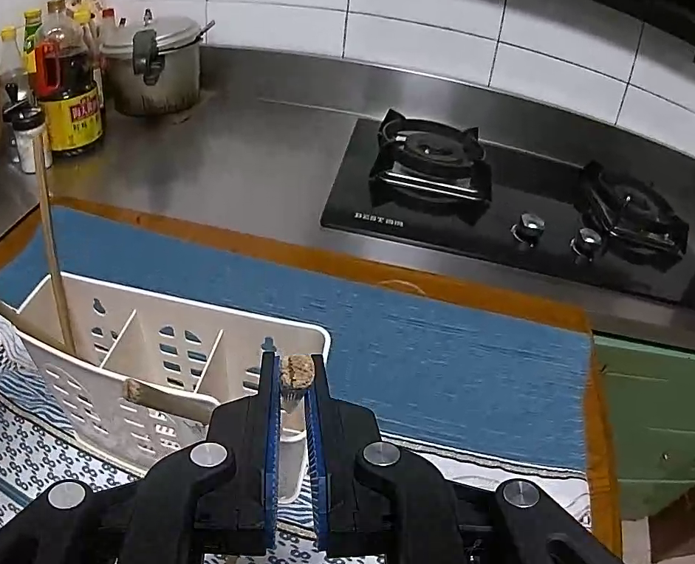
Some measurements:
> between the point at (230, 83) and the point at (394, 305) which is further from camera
point at (230, 83)
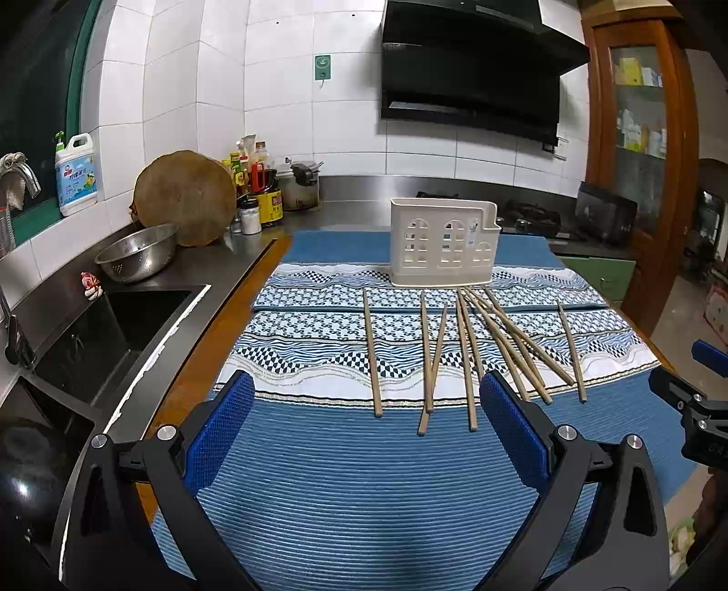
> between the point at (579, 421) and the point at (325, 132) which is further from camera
point at (325, 132)
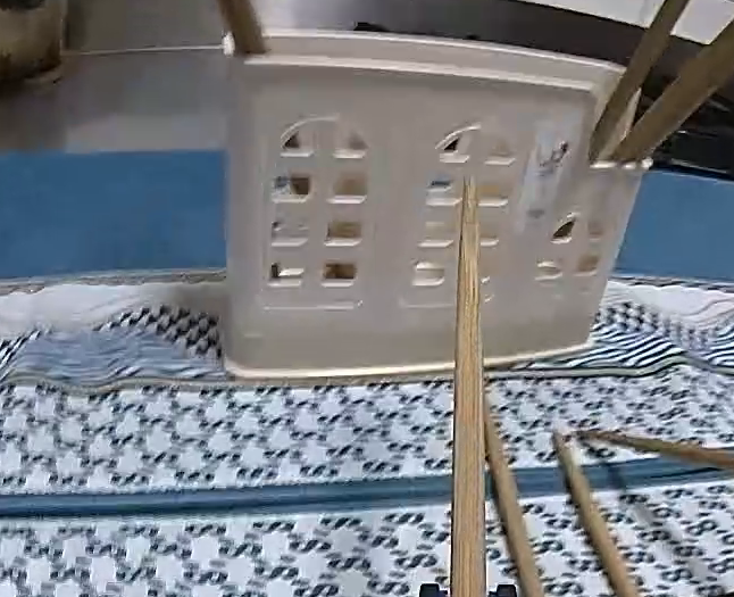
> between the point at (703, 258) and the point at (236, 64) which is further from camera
point at (703, 258)
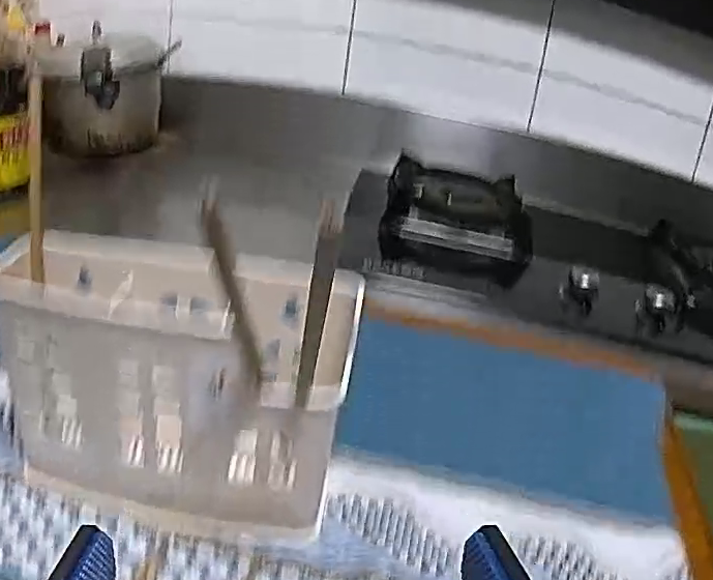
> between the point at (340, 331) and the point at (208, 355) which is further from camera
point at (340, 331)
